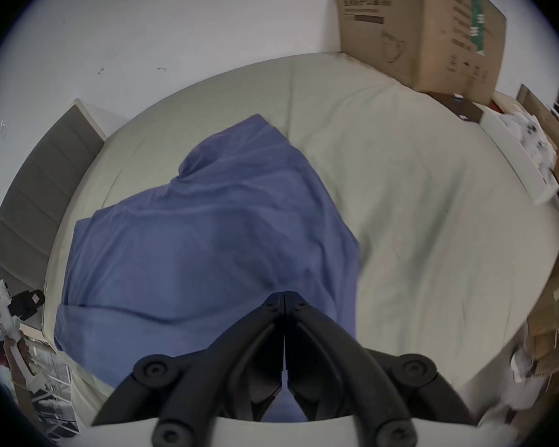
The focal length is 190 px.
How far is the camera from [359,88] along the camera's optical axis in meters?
0.371

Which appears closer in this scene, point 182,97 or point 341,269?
point 341,269

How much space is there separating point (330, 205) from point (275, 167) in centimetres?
9.9

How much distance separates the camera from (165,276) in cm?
21.3

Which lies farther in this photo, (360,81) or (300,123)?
(360,81)

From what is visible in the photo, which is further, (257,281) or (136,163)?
(136,163)

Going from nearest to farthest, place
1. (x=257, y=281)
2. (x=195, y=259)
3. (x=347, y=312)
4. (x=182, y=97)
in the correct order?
(x=347, y=312)
(x=257, y=281)
(x=195, y=259)
(x=182, y=97)

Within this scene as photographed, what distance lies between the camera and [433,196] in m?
0.197

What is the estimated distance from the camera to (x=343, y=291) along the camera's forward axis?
0.170m

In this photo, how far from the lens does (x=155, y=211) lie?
0.264m

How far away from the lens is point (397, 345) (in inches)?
5.19

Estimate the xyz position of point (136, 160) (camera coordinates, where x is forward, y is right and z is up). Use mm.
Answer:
(400, -404, 175)

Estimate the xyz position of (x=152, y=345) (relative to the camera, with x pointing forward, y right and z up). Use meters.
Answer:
(0.167, -0.163, -0.158)

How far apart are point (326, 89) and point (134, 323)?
0.614 m

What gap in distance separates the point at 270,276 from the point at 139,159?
484 mm

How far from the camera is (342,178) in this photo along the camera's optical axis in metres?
0.237

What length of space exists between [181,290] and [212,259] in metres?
0.057

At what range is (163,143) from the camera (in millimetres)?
401

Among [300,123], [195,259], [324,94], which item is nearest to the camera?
[195,259]

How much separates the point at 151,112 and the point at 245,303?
95.1cm

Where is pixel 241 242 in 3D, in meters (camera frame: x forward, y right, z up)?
(0.216, -0.045, -0.023)

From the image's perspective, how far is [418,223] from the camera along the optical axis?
186 millimetres

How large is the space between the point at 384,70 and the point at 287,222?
69.8 centimetres
